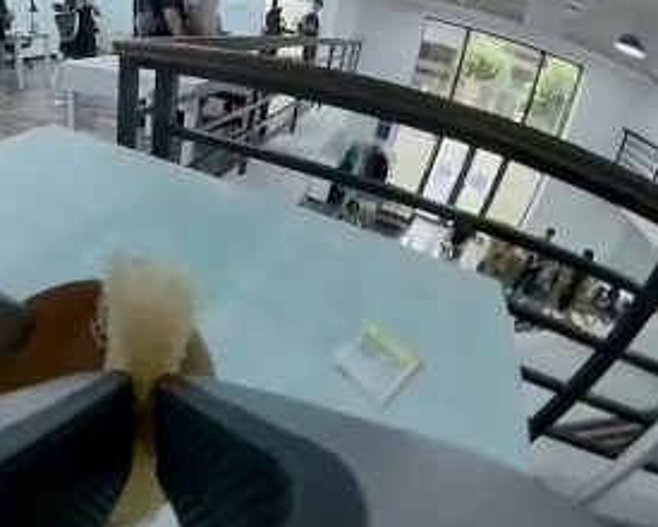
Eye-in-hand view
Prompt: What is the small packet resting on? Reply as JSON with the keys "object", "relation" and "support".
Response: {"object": "small packet", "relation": "on", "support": "table"}

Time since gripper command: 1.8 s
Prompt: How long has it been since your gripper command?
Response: 1.8 s

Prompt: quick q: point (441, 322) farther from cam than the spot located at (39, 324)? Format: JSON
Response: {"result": true}

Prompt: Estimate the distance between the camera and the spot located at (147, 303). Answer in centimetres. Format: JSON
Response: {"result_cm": 9.9}

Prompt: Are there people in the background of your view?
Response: Yes, there are.

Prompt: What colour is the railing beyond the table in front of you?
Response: Black

